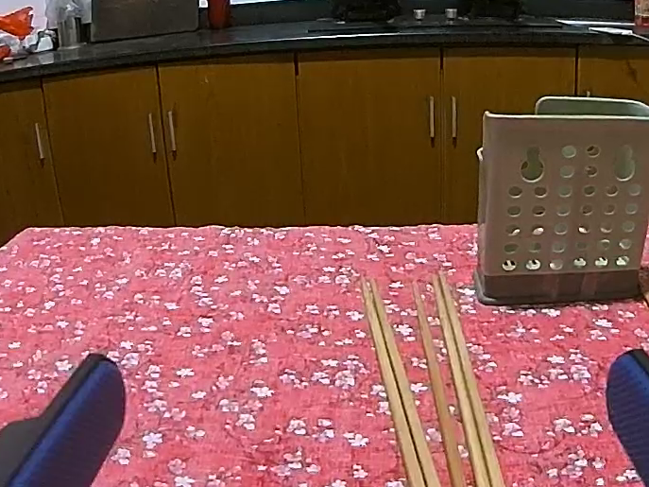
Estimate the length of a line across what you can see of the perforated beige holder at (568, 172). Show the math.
Actual size ≈ 15.5 cm
Edges: (569, 301), (574, 98)
Apparent size = √((574 - 569)² + (301 - 98)²) = 203 px
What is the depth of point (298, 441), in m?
0.288
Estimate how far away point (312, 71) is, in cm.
147.2
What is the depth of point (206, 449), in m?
0.279
